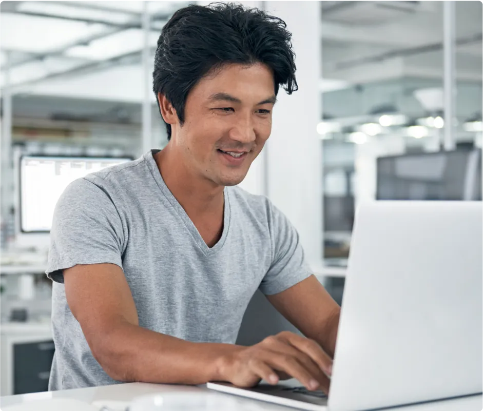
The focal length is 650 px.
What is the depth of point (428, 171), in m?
2.445
